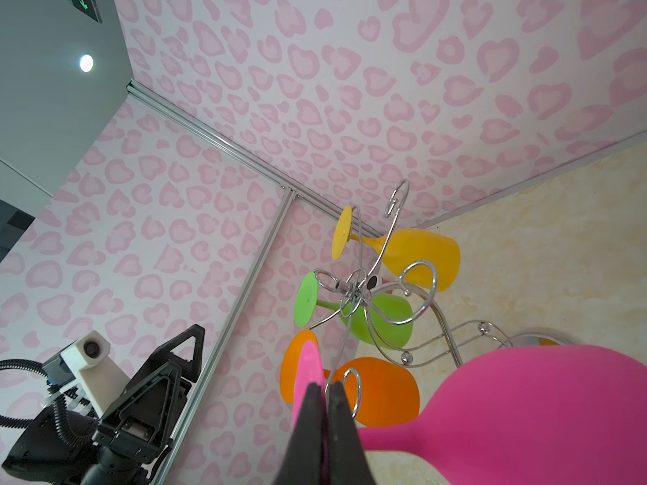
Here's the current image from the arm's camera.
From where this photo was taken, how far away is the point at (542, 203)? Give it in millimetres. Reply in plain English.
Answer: The point at (542, 203) sits 514 millimeters from the camera.
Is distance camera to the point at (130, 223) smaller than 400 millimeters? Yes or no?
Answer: No
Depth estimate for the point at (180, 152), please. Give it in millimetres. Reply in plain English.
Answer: The point at (180, 152) has a depth from the camera of 850 millimeters.
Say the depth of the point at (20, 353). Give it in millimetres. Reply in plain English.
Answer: The camera sees the point at (20, 353) at a depth of 628 millimeters.
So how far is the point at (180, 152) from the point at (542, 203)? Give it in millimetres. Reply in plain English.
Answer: The distance of the point at (180, 152) from the point at (542, 203) is about 943 millimeters.
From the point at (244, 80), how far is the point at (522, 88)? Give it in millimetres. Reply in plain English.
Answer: Measured point to point, the point at (244, 80) and the point at (522, 88) are 583 millimeters apart.
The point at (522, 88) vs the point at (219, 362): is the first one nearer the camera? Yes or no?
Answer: Yes
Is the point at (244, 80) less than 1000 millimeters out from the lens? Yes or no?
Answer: Yes
